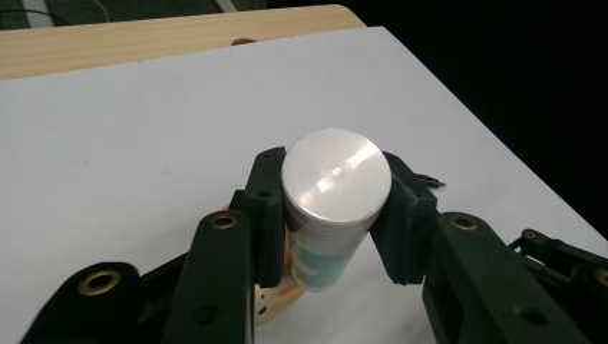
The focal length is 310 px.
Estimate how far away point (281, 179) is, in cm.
9.1
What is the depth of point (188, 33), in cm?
40.9
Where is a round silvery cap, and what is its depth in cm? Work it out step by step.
Location: (336, 169)
Opposite edges: (283, 182), (390, 182)
Size in pixels = 390 − 283 = 107 px
True size ≈ 3.1 cm
Depth = focal length × true size / size in pixels = 310 × 3.1 / 107 = 9.0 cm
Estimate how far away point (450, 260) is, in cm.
6.6
